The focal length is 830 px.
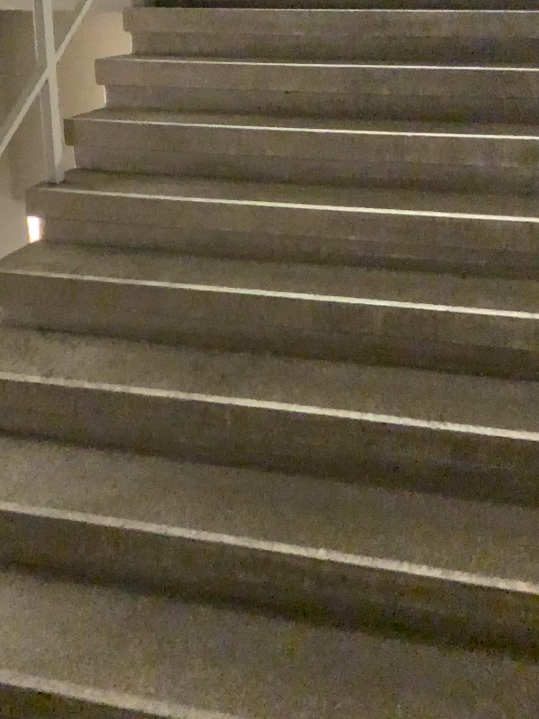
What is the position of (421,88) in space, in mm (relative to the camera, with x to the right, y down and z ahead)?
(490, -871, 2643)

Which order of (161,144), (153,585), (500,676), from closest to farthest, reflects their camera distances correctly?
1. (500,676)
2. (153,585)
3. (161,144)

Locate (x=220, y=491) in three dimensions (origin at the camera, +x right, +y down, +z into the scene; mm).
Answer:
(-108, 287, 1848)

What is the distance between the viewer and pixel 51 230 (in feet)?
7.99

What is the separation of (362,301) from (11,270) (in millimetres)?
941

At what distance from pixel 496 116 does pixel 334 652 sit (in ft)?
5.59

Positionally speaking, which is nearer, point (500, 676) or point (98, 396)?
point (500, 676)

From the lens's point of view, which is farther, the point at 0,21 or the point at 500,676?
the point at 0,21

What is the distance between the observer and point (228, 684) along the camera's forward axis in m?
1.56

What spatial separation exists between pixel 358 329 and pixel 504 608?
737mm

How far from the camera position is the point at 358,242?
2.26 metres

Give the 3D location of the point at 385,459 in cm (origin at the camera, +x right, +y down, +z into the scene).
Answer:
(26, 22, 187)

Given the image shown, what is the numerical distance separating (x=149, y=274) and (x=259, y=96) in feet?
2.72

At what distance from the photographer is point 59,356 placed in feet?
6.96

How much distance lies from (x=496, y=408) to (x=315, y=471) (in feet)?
1.42

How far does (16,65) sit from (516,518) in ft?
9.29

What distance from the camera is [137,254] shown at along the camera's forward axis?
92.8 inches

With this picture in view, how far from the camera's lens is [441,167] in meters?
2.41

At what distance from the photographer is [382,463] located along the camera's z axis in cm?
188

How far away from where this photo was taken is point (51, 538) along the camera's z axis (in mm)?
1790

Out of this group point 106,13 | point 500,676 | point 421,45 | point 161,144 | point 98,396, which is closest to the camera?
point 500,676

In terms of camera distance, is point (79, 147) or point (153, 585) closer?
point (153, 585)

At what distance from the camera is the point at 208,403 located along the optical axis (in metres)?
1.89
